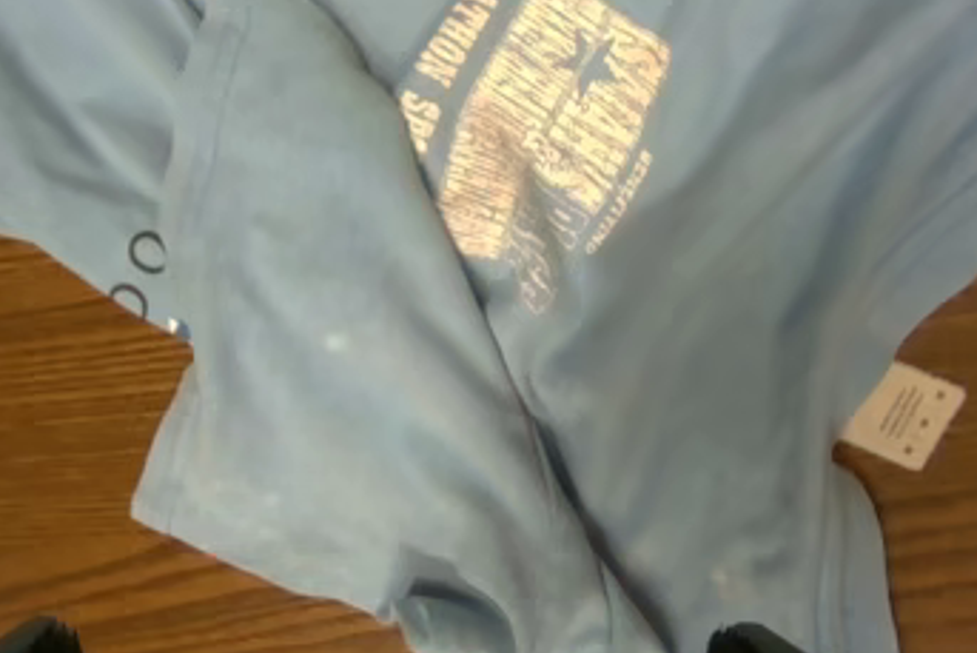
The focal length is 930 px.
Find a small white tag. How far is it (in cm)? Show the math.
Position in the image: (901, 420)
Edge pixels: (879, 455), (928, 375)
Span in the image = √((928 − 879)² + (455 − 375)²) = 94 px
Actual span ≈ 2.6 cm
Distance = focal length × actual span / span in the image = 930 × 2.6 / 94 = 25.7 cm
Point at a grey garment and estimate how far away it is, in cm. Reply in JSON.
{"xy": [610, 112], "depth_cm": 26.4}
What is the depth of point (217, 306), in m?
0.312
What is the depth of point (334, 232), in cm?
29.2
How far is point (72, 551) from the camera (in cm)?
35.5
